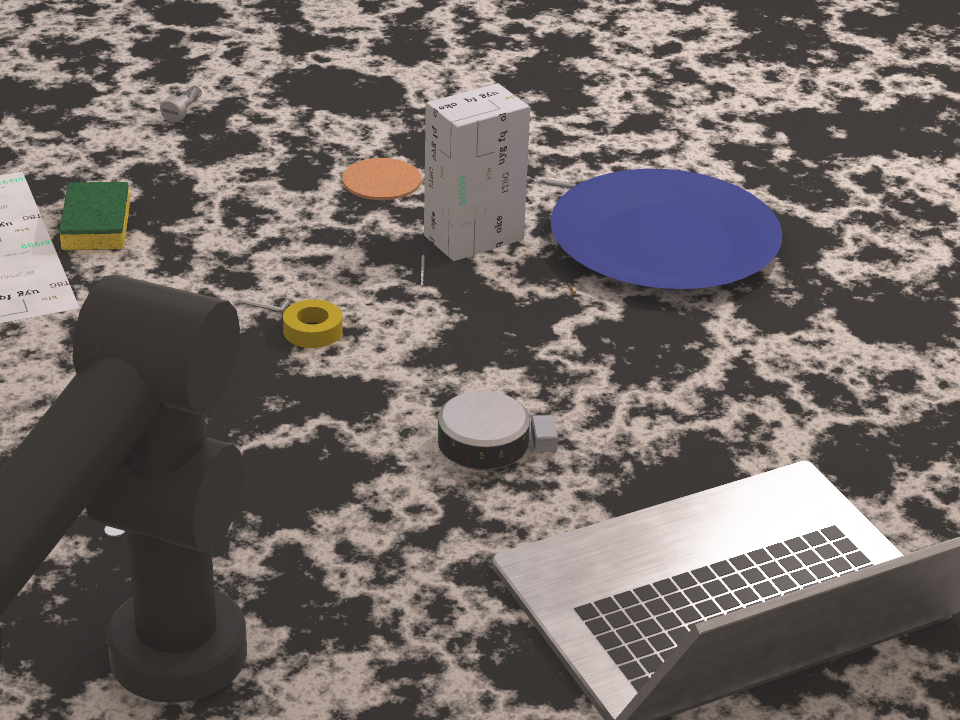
Q: The bolt at (179, 104) vs the hex key at (265, 305), which is nearer the lens?
A: The hex key.
Q: quick q: the block at (544, 433) farther from cam than the coaster at (381, 179)?
A: No.
Q: Estimate the distance between the camera and point (79, 202). (Unit: feet)
A: 7.0 feet.
